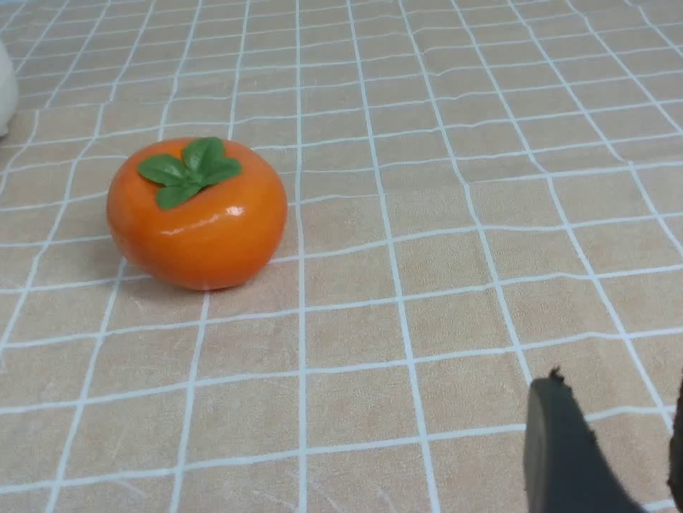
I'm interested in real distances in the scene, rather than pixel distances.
est. distance the point at (x=514, y=337) to the point at (x=75, y=333):
20.9 cm
depth reading for the point at (x=406, y=446):
25.0 cm
nearest to cam (the point at (x=75, y=333)|the point at (x=70, y=101)):
the point at (x=75, y=333)
distance from camera to the point at (x=15, y=41):
62.0 cm
